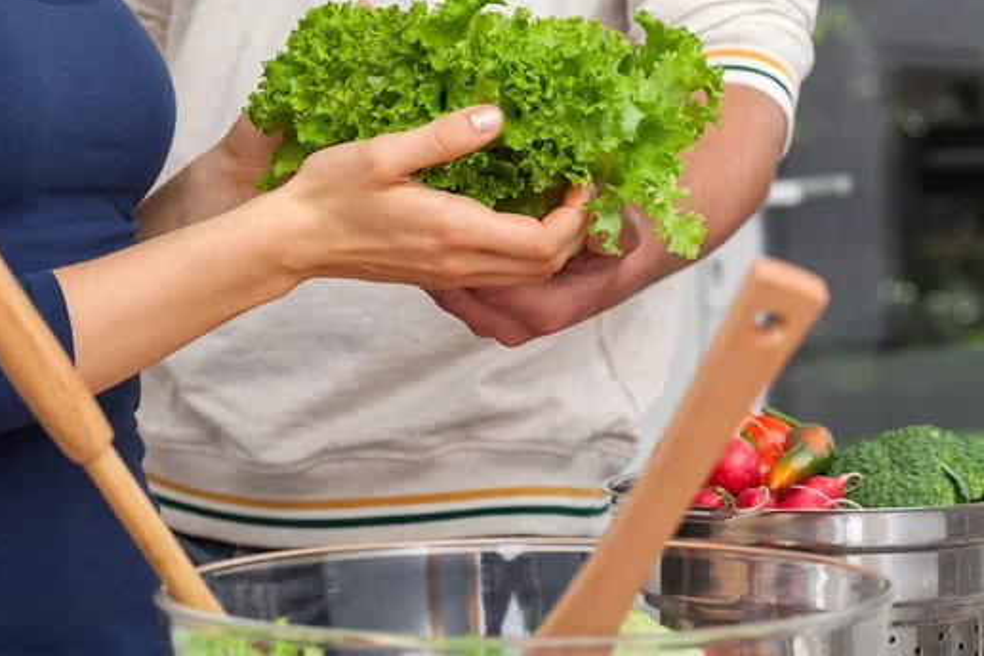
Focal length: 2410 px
what depth is the green vegetable located at (x=517, y=73) at
[mm] Along the camera's viewing axis, the green vegetable located at (x=517, y=73) is 1175 millimetres out.
